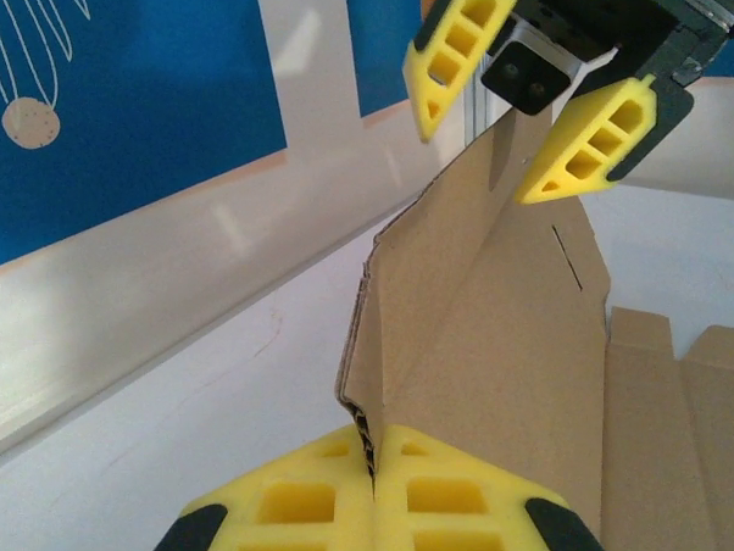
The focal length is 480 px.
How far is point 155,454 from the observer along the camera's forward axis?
13.67 inches

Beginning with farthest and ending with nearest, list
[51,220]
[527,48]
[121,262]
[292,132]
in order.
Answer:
[292,132]
[121,262]
[51,220]
[527,48]

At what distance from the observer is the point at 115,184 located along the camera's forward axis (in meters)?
0.400

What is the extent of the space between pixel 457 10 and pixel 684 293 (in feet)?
1.252

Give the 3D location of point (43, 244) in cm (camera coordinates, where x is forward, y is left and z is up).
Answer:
(37.1, 25.2, 2.4)

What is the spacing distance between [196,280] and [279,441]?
21.1cm

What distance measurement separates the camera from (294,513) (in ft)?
0.238

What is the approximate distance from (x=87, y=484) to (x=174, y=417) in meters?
0.071

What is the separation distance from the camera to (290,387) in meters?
0.391

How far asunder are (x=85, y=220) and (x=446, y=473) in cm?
40.7

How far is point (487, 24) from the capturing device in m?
0.173

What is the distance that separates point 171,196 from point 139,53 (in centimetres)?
12.2

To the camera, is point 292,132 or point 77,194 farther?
point 292,132

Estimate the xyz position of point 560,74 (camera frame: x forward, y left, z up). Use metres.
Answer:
(0.240, -0.098, 0.102)

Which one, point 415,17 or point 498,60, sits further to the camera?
point 415,17

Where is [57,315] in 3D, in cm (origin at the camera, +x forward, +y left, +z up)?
(39.2, 25.4, -3.3)

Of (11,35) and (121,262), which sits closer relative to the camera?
(11,35)

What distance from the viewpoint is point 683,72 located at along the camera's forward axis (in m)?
0.168

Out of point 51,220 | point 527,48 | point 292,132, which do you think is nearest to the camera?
point 527,48

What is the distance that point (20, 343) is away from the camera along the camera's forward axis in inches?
14.77

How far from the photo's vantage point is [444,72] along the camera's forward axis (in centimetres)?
18.6

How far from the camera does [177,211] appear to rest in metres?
0.449

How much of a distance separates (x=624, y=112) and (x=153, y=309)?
419 mm
